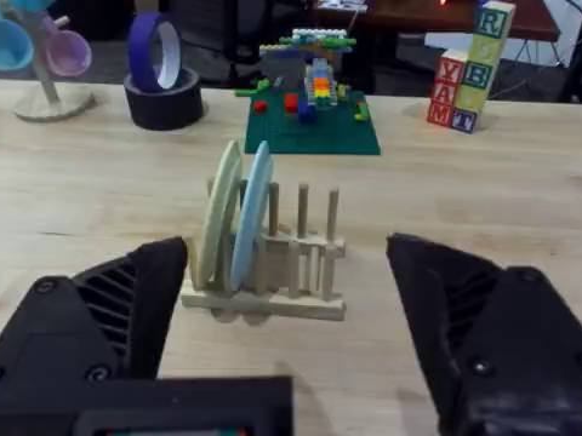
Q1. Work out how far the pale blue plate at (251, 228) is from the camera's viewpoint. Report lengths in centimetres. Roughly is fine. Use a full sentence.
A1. From where the picture was taken, the pale blue plate at (251, 228) is about 29 cm away.

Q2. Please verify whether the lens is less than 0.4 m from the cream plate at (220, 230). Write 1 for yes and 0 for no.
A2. 1

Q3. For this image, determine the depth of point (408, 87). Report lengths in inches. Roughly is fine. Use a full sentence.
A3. Seen from the camera, point (408, 87) lies at a depth of 96 in.

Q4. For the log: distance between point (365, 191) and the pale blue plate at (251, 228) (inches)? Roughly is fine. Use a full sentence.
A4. The straight-line distance between point (365, 191) and the pale blue plate at (251, 228) is 8 in.

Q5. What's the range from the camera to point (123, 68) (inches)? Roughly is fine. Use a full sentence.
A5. The depth of point (123, 68) is 101 in.

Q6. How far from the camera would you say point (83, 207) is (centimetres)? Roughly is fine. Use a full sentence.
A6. From where the picture was taken, point (83, 207) is about 44 cm away.

